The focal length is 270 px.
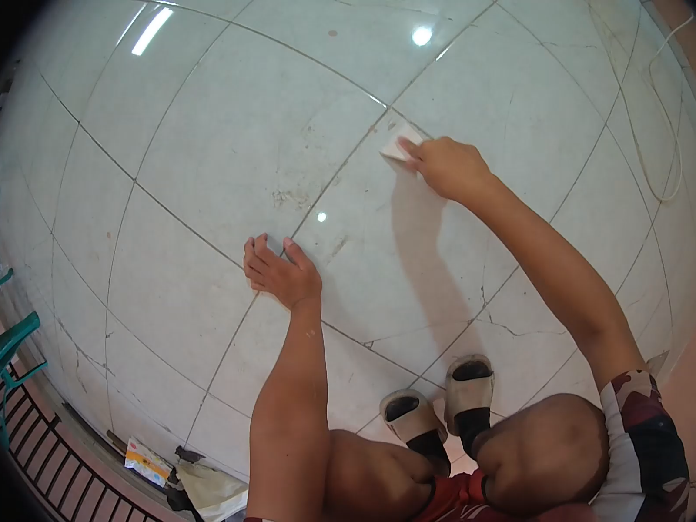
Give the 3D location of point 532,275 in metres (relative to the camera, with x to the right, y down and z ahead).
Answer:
(0.221, 0.017, 0.267)

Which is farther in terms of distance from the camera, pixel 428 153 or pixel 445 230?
pixel 445 230

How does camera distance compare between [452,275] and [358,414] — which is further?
[358,414]

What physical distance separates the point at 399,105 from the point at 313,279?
34.8cm

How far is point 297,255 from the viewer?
46.6cm

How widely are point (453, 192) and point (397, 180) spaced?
0.517 ft

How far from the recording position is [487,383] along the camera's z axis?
0.51m

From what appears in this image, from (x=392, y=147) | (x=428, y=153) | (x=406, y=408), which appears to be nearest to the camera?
(x=428, y=153)

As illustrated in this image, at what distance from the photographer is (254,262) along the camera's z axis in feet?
1.49

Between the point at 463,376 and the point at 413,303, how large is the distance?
0.22 metres

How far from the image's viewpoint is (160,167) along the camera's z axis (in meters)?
0.45

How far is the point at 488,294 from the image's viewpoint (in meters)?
0.50

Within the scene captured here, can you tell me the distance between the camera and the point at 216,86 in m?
0.40

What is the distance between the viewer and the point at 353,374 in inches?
22.20

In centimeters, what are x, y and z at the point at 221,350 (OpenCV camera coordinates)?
(-30.2, 20.9, 55.9)

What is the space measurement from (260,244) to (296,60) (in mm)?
345

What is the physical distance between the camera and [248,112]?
16.25 inches

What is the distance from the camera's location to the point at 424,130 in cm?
41.7

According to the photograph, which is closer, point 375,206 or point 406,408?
point 375,206

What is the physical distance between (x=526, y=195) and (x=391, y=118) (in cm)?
30.7

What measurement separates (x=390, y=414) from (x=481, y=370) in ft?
0.79

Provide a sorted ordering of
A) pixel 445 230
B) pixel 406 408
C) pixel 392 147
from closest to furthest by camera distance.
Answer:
pixel 392 147 → pixel 445 230 → pixel 406 408

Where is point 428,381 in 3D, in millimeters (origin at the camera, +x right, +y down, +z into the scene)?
(187, 284, 566)
